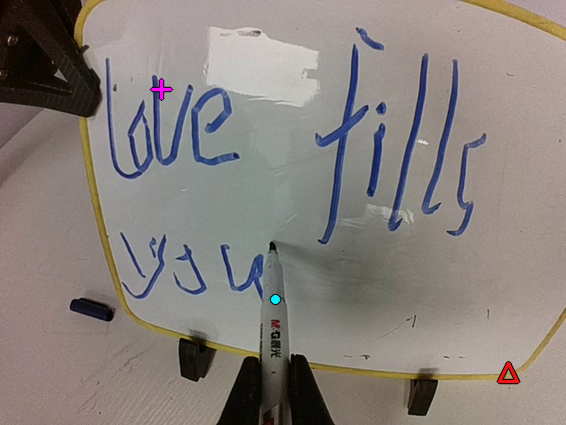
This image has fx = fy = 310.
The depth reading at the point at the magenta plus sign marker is 120 millimetres.
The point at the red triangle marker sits 159 millimetres from the camera.
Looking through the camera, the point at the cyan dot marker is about 114 millimetres away.
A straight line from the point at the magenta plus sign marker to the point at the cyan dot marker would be 100 millimetres long.
